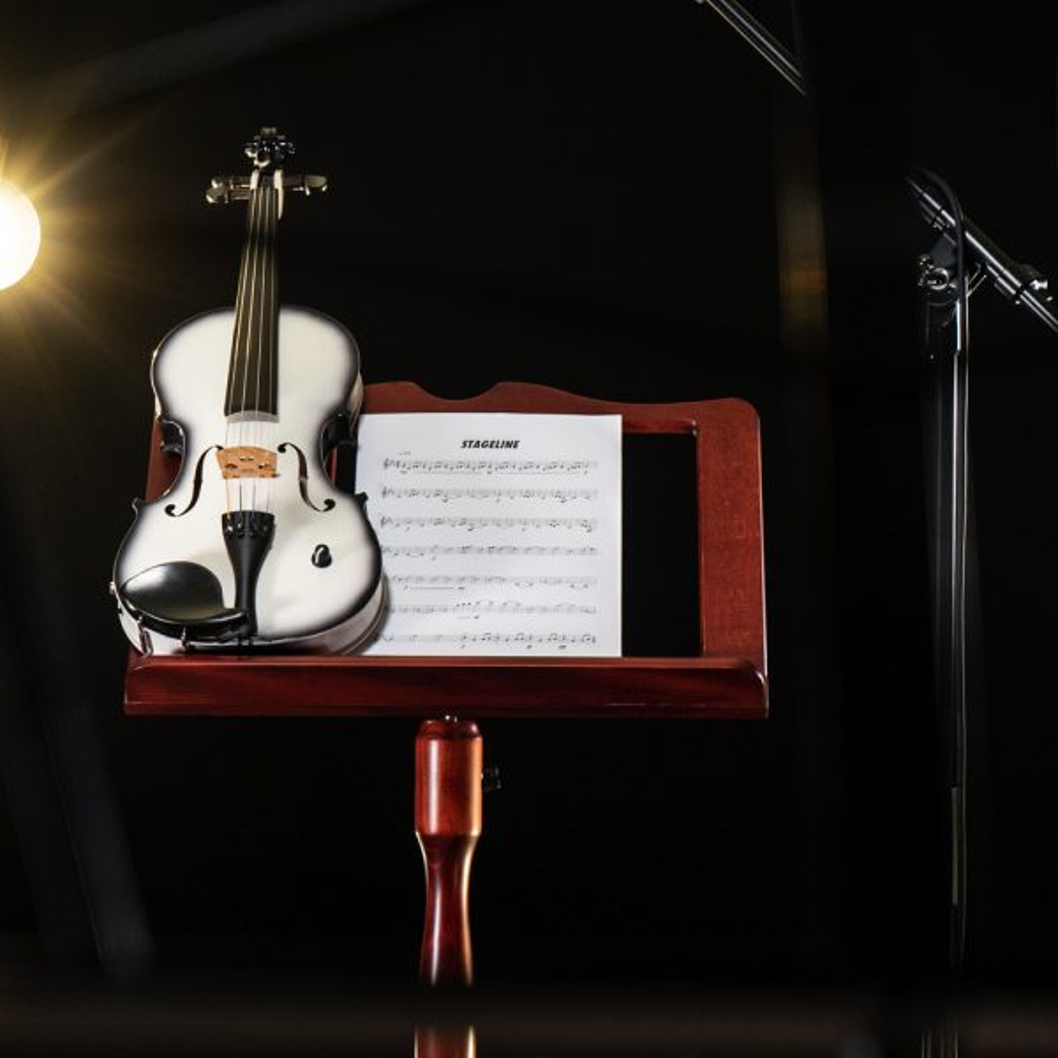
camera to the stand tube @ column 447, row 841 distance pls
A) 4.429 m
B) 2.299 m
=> B)
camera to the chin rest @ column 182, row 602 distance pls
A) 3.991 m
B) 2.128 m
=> B)
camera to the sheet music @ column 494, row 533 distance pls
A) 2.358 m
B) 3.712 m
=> A)
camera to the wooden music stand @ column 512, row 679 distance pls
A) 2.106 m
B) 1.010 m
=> A)
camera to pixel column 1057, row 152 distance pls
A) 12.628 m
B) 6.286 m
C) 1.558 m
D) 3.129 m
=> D)
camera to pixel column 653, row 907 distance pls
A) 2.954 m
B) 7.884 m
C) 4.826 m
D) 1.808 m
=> A)
